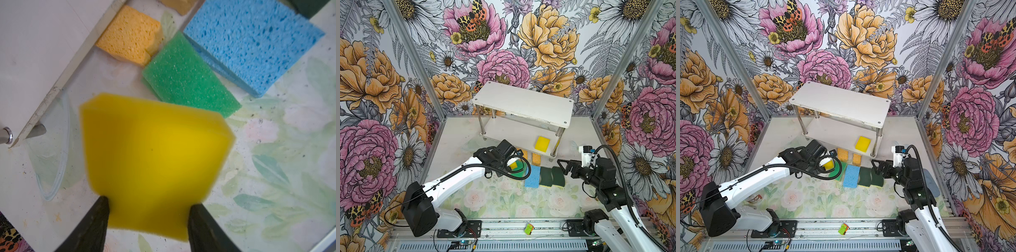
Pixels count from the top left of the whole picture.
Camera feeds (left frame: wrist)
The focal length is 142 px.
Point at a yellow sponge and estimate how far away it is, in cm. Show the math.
Position in the image: (152, 157)
Edge pixels: (84, 155), (215, 179)
Size in the image = √((215 − 84)² + (179 − 155)²) = 133 px
Physical size ≈ 6.8 cm
Distance from the camera = focal length × physical size / size in the image = 142 × 6.8 / 133 = 7.3 cm
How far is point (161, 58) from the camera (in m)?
0.184
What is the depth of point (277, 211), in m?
0.195
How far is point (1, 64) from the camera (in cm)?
25.4
